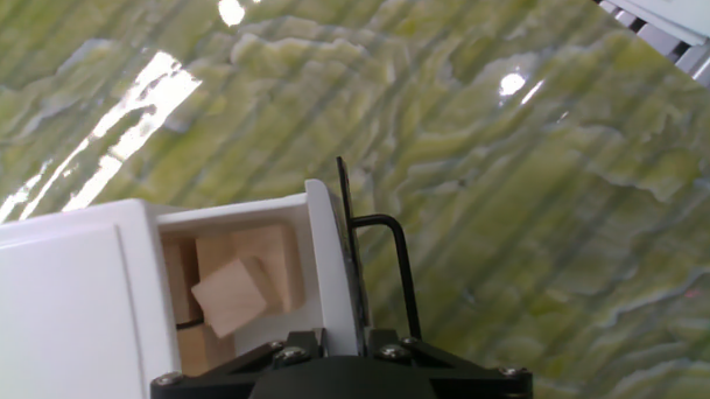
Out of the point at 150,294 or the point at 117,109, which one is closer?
the point at 150,294

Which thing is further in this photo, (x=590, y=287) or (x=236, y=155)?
(x=236, y=155)

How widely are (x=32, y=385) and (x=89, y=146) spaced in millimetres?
270

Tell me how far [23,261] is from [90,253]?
34 millimetres

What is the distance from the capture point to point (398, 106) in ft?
1.477

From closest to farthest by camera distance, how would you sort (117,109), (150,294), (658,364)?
1. (150,294)
2. (658,364)
3. (117,109)

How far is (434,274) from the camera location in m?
0.437

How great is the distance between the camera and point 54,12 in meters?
0.484

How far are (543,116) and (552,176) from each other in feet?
0.167

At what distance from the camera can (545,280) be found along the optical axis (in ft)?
1.405

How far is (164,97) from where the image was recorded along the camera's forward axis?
1.538 feet

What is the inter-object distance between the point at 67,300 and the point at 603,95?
41.0cm

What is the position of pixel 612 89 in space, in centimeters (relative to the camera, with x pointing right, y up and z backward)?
(21.2, 9.1, -43.5)

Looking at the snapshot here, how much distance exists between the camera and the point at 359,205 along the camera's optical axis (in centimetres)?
44.7

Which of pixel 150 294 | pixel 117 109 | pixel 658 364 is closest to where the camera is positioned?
pixel 150 294

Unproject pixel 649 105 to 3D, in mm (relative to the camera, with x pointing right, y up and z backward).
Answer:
(240, 77, -432)

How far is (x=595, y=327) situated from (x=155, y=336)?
335mm

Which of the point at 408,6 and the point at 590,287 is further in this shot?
the point at 408,6

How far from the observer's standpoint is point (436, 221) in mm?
440

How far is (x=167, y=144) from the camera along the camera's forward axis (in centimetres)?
46.6

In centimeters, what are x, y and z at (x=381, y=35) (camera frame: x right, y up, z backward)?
(2.3, 14.2, -45.6)

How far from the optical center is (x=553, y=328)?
16.74 inches
